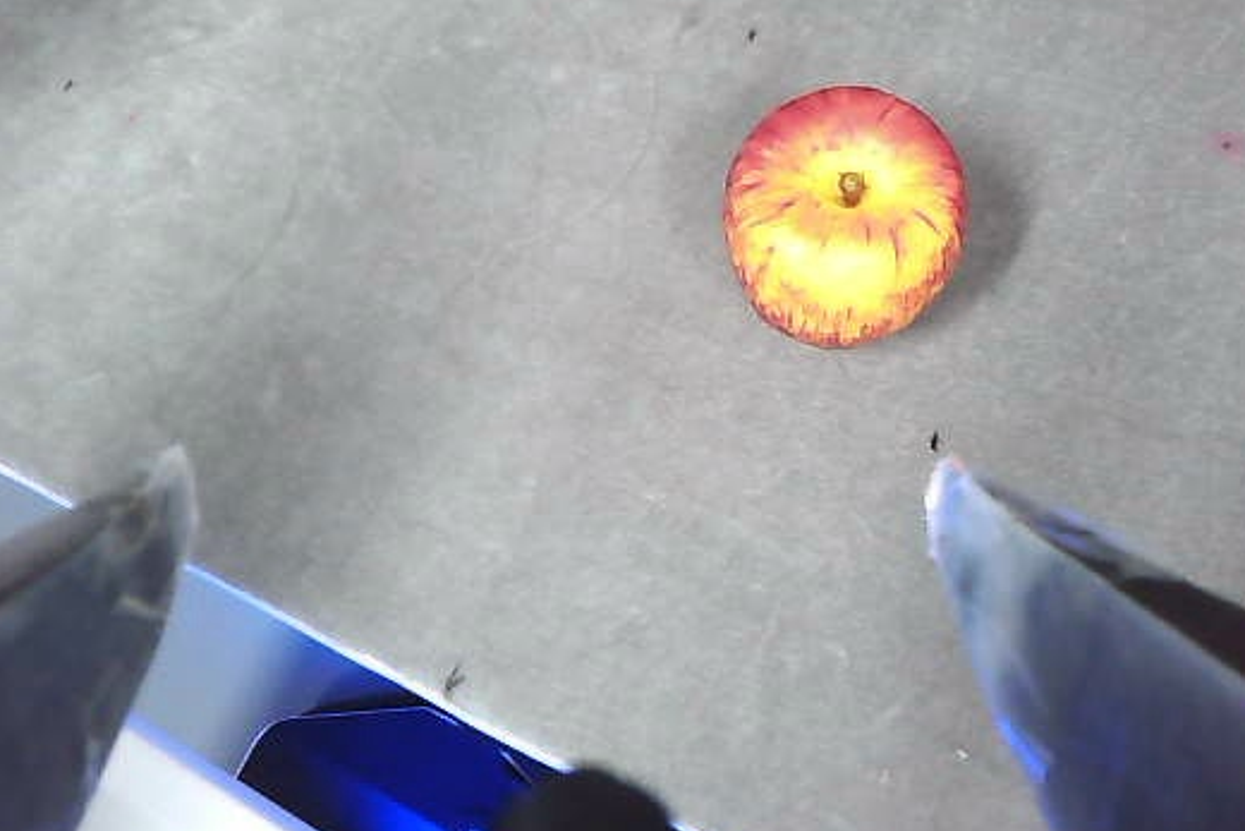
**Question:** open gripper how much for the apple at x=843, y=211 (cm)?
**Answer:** 6.7cm.

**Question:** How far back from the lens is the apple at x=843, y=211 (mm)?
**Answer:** 298mm.

